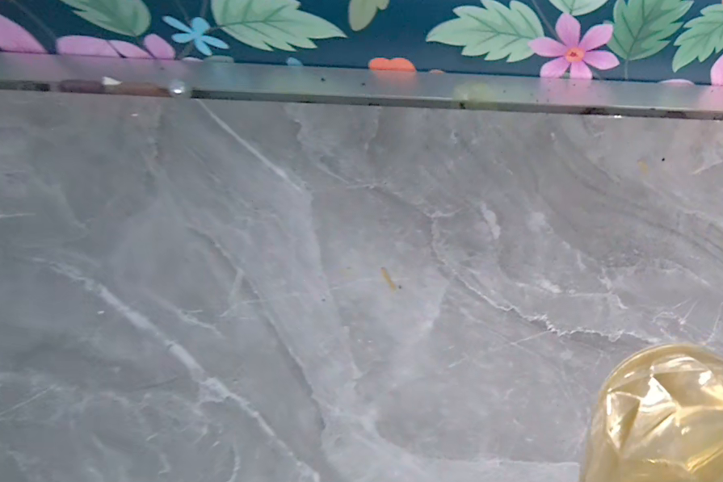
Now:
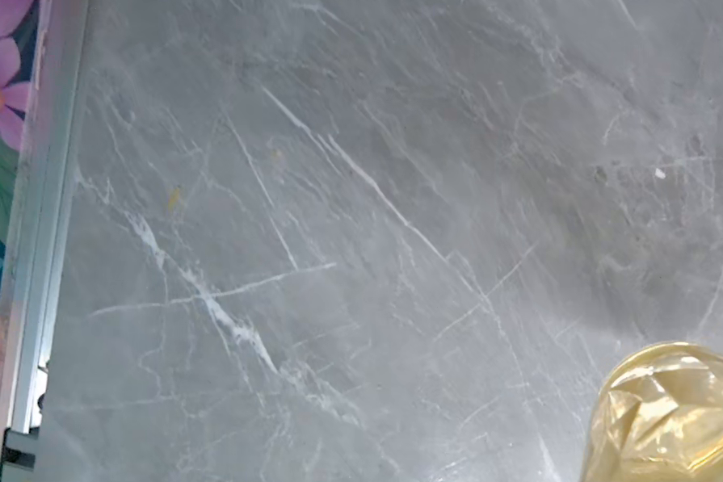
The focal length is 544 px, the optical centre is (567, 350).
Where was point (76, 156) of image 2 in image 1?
out of view
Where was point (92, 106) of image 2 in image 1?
out of view
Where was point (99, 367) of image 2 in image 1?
out of view
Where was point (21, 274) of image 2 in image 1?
out of view
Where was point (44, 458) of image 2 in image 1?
out of view
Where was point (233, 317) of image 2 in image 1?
out of view
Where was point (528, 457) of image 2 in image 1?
out of view
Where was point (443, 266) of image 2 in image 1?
out of view
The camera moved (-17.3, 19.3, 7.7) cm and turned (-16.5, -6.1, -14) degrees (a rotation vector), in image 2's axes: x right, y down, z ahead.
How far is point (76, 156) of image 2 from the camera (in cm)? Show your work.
Same point in image 1: out of view, so can't triangulate
Depth: about 28.6 cm
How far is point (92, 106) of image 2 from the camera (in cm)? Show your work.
Same point in image 1: out of view, so can't triangulate
Depth: about 28.2 cm
